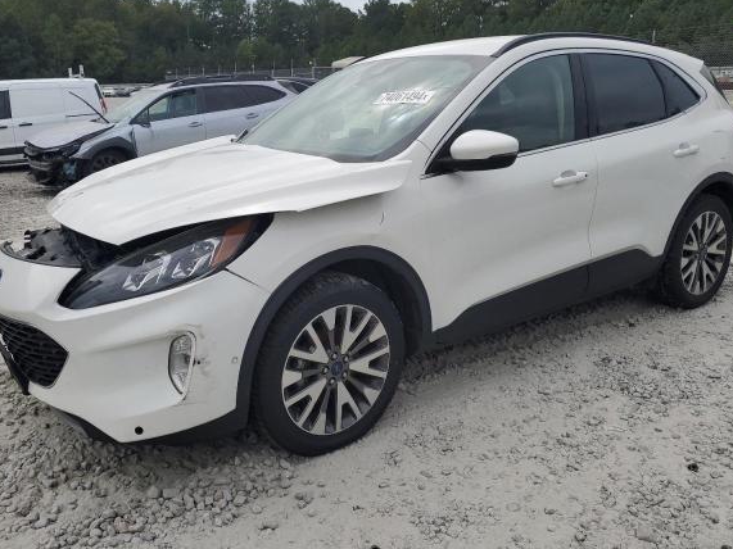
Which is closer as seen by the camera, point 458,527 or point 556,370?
point 458,527

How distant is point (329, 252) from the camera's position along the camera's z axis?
9.77 ft

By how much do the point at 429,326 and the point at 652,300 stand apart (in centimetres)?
226

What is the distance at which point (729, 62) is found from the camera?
1876 cm

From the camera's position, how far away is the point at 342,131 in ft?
12.0

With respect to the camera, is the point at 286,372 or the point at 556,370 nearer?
the point at 286,372

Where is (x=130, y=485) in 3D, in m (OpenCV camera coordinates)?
(-0.97, 0.87, 2.96)

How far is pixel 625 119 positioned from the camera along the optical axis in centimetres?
415

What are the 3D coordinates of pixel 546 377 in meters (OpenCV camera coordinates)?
(0.96, 0.55, 3.88)

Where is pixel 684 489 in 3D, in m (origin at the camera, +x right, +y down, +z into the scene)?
(1.26, 0.85, 2.86)

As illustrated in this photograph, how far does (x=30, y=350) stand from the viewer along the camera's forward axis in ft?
9.46

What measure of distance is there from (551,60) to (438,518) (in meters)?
2.44

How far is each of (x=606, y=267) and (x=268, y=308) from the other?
2169mm

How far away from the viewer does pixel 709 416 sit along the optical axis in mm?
3446

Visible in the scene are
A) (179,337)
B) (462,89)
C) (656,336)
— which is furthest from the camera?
(656,336)

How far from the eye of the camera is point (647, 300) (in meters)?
4.94

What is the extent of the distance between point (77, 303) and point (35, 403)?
4.06 feet

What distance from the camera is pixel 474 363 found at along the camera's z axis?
4.07 metres

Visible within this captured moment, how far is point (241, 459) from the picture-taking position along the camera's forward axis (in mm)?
3112

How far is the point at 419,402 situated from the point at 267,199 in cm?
138

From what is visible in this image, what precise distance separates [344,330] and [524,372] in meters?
1.34

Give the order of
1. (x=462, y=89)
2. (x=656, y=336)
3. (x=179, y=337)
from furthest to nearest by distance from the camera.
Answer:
(x=656, y=336) > (x=462, y=89) > (x=179, y=337)

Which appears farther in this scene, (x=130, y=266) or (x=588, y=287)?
(x=588, y=287)
